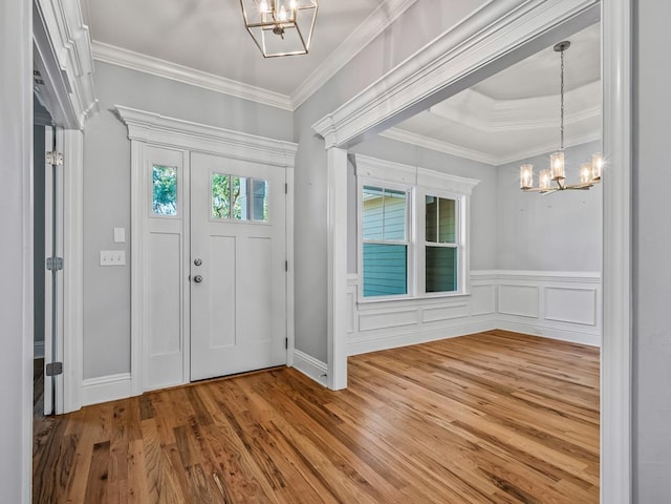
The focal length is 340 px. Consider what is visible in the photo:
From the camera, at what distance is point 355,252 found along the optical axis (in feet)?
13.0

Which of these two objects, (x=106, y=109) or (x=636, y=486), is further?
(x=106, y=109)

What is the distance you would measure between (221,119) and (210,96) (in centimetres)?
22

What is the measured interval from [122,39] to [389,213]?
10.4 ft

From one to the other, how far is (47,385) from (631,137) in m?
3.57

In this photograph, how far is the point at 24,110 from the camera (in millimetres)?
1061

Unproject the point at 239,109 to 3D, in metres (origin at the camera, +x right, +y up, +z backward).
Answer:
(-0.93, 1.37, -3.28)

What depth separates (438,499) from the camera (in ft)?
5.25

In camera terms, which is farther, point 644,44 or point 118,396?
point 118,396

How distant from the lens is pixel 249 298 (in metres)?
3.30

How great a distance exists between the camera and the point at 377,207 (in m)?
4.32

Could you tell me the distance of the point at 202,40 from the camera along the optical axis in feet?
8.58

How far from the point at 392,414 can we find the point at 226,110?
3.00 meters

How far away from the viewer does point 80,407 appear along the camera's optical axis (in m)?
2.49

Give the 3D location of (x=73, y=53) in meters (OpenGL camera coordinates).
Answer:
(-1.45, 1.10, -1.88)

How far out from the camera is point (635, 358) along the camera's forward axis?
1.15m

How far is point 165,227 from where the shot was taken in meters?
2.90

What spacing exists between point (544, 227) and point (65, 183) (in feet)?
18.4

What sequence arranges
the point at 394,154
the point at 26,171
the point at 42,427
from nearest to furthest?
the point at 26,171 < the point at 42,427 < the point at 394,154

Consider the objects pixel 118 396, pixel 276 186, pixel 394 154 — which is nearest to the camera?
pixel 118 396

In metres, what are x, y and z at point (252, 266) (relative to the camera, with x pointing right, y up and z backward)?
(-0.82, -0.14, -3.32)

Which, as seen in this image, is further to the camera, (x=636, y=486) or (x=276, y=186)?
(x=276, y=186)

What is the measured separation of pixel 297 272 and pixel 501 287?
3623 millimetres
